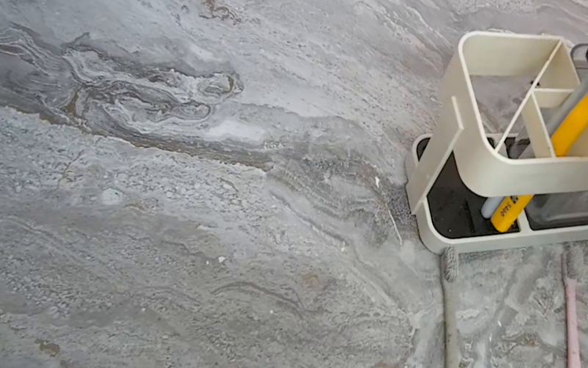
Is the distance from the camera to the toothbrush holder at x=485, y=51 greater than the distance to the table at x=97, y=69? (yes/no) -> No
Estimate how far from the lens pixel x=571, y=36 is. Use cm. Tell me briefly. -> Pixel x=571, y=36 sits about 42.7 cm away.
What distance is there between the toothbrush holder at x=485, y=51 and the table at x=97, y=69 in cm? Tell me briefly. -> ~24.8 cm
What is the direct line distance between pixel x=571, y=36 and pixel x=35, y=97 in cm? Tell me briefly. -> ~42.2 cm
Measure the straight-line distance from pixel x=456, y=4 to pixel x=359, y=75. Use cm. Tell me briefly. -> It comes to 12.9 cm.
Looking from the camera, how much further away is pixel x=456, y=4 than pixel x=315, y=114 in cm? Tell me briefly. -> 6.6 cm behind.
